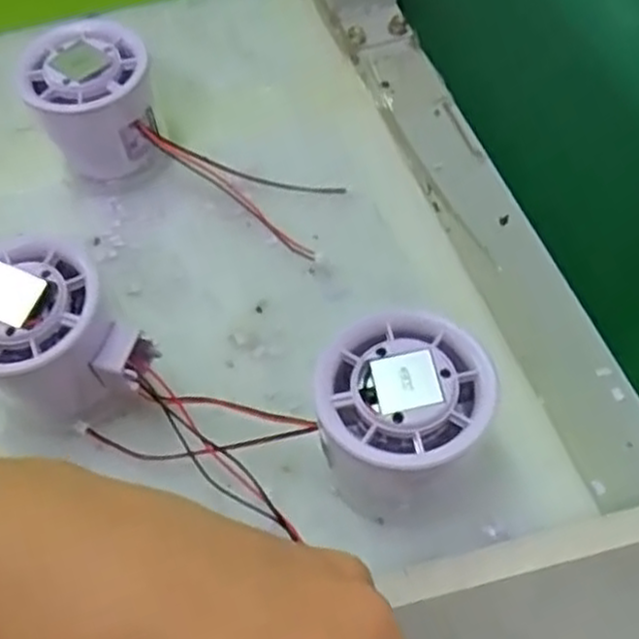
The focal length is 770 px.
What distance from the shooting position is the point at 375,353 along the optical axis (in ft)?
0.82

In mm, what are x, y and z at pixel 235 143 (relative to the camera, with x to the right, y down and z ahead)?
(-42, -86, 384)

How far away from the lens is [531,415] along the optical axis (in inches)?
11.26

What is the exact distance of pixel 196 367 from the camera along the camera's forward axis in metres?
0.32

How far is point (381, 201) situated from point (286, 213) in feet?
0.15

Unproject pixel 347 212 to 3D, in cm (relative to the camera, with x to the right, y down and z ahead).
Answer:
(1.3, -4.9, 35.9)

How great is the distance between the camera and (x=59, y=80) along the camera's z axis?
0.33 meters

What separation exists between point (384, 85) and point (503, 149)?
36.16 inches

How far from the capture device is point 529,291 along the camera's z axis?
0.33 metres

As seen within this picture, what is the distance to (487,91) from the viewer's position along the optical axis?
122.8 cm

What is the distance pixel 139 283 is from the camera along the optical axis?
1.118 ft

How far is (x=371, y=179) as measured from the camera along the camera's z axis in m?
0.37

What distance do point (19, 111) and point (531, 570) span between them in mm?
333

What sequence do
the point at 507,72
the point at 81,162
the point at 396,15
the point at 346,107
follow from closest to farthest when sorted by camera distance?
the point at 81,162, the point at 346,107, the point at 396,15, the point at 507,72

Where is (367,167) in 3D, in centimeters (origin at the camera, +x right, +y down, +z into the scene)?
(2.3, -7.2, 37.4)

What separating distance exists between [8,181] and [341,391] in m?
0.23

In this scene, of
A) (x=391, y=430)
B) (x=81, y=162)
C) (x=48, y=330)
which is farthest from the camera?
(x=81, y=162)

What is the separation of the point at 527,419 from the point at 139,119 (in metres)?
0.21

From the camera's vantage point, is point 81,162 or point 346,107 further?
point 346,107

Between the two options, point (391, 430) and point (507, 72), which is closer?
point (391, 430)

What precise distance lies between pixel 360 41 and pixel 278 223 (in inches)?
5.45

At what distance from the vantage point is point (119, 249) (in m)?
0.35

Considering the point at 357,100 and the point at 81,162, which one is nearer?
the point at 81,162
